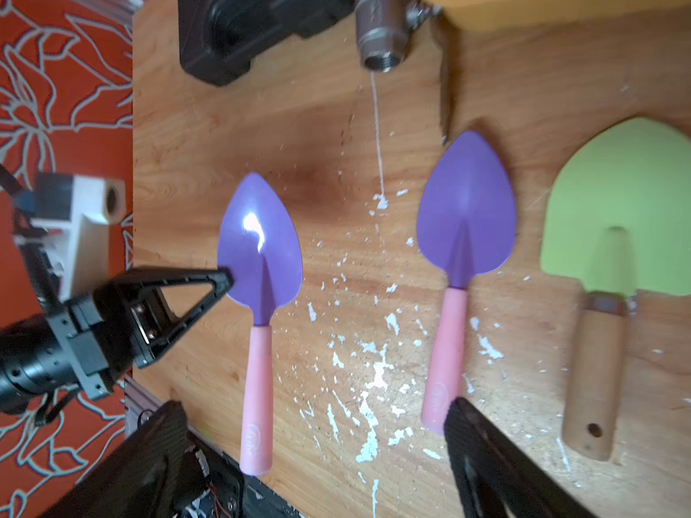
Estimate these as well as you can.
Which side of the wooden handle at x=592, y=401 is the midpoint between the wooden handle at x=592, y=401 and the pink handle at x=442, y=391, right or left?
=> Left
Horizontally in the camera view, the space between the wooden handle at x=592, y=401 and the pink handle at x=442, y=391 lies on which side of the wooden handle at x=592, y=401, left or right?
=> Left
